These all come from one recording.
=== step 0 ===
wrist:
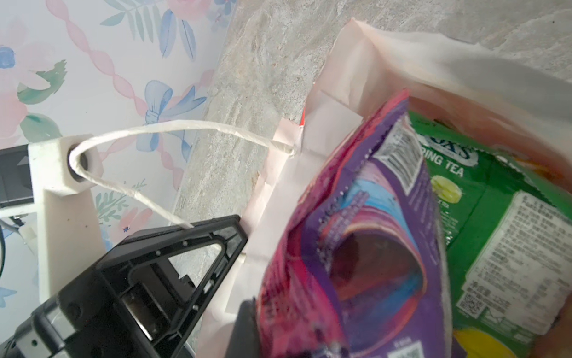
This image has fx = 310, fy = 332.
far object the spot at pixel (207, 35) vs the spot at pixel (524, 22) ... the spot at pixel (207, 35)
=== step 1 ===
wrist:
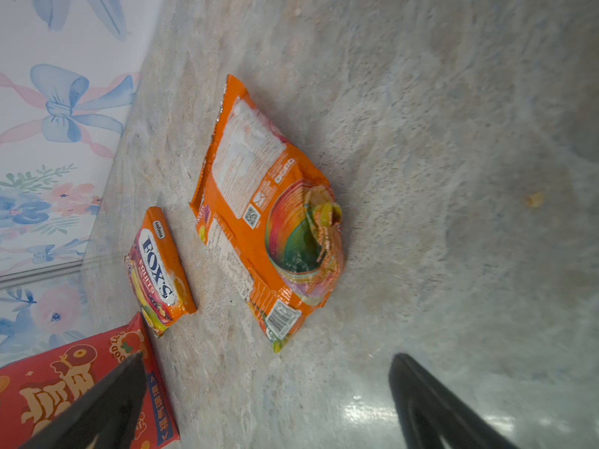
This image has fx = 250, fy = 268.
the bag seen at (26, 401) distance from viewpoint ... 25.5 cm
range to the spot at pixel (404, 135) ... 13.8 cm
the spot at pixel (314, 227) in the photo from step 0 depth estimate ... 9.1 cm
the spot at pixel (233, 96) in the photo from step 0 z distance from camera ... 58.6 cm
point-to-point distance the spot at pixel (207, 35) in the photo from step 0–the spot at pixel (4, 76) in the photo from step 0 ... 37.1 cm
